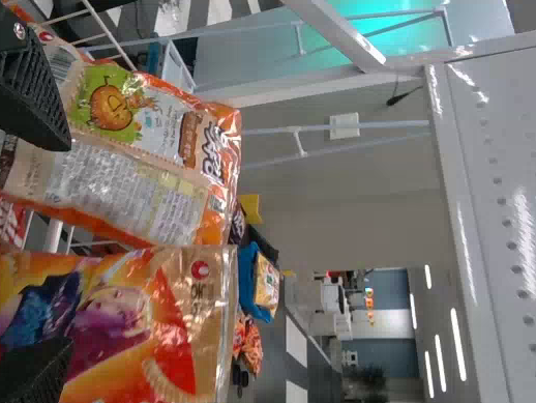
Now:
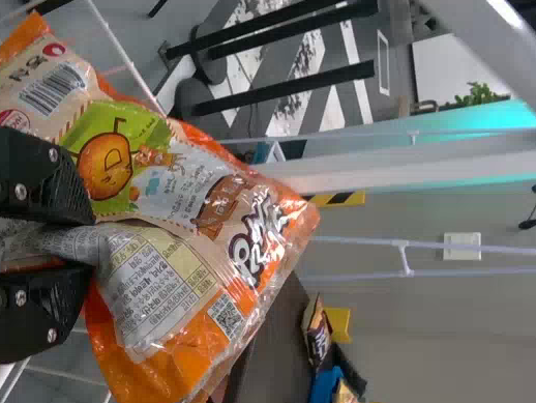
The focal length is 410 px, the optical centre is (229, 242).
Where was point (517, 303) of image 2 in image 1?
[387, 167]
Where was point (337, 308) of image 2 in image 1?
[249, 194]
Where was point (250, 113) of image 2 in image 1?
[136, 10]
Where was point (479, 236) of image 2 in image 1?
[357, 115]
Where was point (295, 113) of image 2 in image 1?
[180, 3]
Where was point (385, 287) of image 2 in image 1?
[285, 170]
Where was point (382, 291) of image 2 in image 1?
[283, 174]
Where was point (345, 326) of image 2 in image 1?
[255, 209]
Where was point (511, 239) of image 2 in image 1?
[381, 115]
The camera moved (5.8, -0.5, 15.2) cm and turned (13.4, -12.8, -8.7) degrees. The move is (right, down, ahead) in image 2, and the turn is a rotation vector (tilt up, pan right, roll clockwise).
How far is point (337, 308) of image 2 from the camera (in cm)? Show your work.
Match in image 1: (249, 194)
Lens distortion: small
Corrected for the turn = (249, 194) rotated by (-13.4, 12.8, 8.7) degrees = (344, 301)
Parallax in x = 344 − 337 = 7 px, too small to triangulate
Estimated depth ≈ 152.4 cm
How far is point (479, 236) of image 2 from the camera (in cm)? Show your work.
Match in image 1: (357, 115)
Lens distortion: small
Corrected for the turn = (357, 115) rotated by (-13.4, 12.8, 8.7) degrees = (471, 236)
Parallax in x = 471 − 479 = -8 px, too small to triangulate
Estimated depth ≈ 142.5 cm
